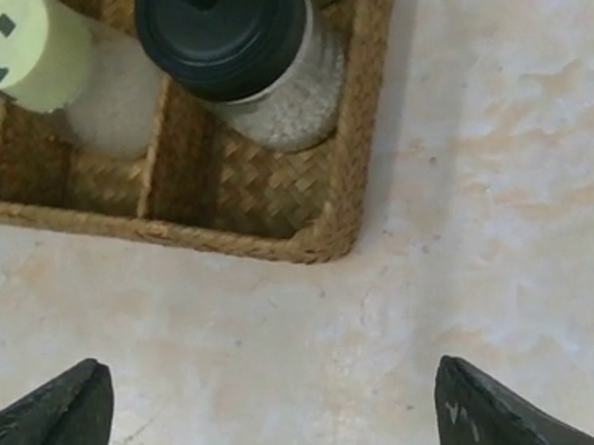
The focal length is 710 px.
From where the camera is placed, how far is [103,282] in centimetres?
38.7

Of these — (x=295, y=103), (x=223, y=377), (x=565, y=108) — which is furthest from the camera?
(x=223, y=377)

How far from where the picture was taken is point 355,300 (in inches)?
13.70

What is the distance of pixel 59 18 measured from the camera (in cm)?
29.1

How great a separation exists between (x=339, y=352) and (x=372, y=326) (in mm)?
21

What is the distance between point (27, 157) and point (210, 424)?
0.17 meters

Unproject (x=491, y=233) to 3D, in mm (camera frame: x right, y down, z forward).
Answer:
(92, 5, 335)

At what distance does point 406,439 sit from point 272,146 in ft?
0.51

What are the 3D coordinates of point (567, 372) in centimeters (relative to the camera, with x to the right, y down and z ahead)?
(12.3, 6.8, 31.8)

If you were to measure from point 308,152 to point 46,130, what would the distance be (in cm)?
13.8

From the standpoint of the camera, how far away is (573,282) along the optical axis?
322mm

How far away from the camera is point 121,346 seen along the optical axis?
37.9 centimetres

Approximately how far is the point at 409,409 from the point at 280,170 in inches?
5.32

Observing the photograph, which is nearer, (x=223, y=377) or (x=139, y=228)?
(x=139, y=228)

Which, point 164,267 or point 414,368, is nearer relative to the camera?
point 414,368

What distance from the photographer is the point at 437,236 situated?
34.1cm

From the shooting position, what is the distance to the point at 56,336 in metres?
0.39

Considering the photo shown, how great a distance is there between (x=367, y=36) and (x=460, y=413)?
8.63 inches

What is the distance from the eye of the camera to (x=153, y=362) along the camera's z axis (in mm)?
373

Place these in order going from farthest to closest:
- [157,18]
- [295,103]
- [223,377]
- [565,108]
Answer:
[223,377] > [565,108] > [295,103] > [157,18]

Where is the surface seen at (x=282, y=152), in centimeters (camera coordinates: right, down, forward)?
(-0.8, -3.5, 36.5)

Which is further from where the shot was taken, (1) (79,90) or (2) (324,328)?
(2) (324,328)

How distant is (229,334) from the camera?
14.30 inches
